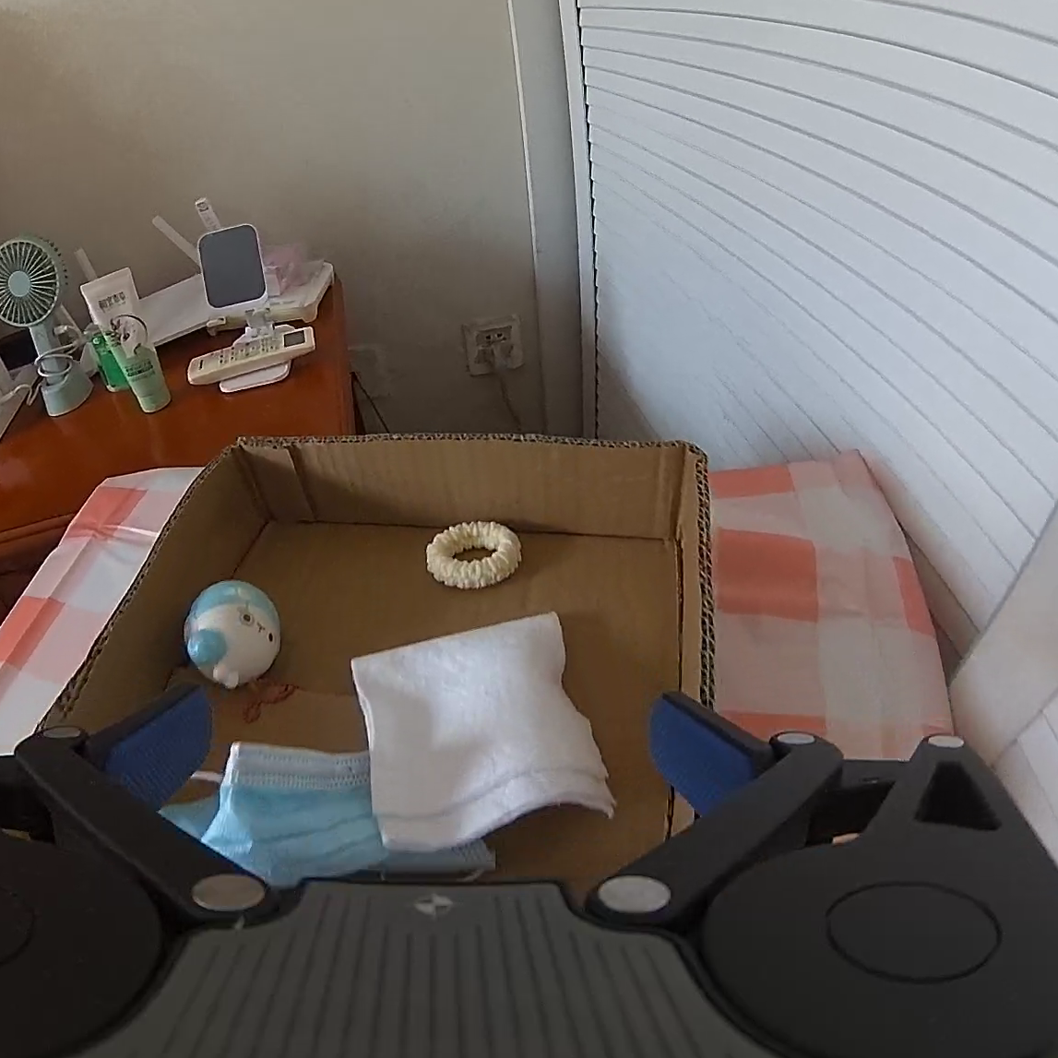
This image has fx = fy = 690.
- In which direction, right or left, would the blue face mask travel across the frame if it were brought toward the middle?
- right
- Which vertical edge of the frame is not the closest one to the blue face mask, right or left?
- right
